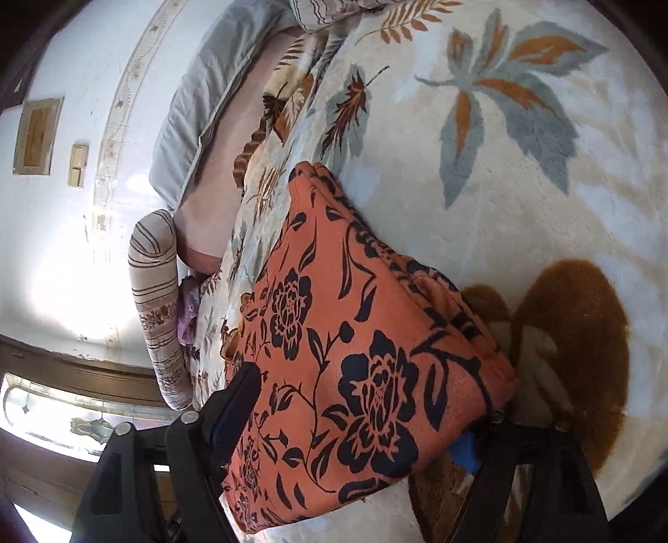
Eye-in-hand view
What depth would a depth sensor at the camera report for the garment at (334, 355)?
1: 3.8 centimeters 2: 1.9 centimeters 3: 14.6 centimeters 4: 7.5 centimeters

3

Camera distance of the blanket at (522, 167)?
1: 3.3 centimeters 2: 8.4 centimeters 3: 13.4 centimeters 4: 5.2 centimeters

2

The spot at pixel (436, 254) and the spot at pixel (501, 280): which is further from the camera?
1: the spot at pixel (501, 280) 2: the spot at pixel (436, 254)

2

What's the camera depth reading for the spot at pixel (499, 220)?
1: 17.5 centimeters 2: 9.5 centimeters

2

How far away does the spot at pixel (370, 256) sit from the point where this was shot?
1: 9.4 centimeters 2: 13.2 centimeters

2

